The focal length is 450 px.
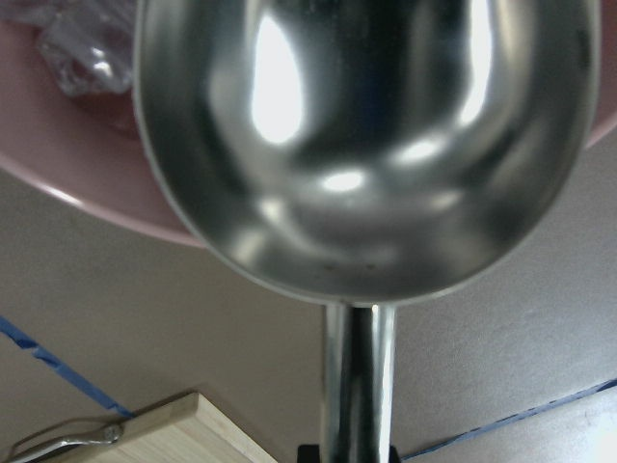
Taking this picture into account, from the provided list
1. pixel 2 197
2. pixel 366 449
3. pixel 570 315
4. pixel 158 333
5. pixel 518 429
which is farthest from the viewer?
pixel 518 429

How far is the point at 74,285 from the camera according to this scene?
0.242 m

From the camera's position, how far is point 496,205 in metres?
0.117

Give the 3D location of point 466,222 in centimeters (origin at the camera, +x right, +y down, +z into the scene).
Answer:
(4.1, -0.2, 11.8)

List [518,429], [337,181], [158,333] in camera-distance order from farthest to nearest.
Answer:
[518,429], [158,333], [337,181]

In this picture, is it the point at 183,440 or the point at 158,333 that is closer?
the point at 158,333

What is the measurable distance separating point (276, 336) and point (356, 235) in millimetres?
181

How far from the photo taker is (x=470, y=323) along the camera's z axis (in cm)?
30.0

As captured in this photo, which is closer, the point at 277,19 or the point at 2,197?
the point at 277,19

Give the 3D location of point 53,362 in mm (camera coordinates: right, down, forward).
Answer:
(-157, 81, 273)

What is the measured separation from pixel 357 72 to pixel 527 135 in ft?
0.154

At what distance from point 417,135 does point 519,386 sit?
0.994ft

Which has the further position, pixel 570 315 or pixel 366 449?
pixel 570 315

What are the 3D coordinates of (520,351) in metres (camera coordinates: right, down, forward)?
(0.153, 0.088, 0.324)

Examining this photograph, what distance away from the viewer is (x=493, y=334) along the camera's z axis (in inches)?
12.18

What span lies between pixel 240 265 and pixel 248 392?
229mm

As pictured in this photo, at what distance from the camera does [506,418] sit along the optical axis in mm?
375

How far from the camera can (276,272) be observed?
11.1cm

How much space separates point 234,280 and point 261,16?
0.536ft

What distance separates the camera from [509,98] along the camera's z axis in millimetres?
116

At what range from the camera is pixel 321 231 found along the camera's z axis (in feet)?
0.392

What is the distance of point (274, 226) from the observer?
11.8 cm

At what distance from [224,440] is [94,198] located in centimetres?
25.7
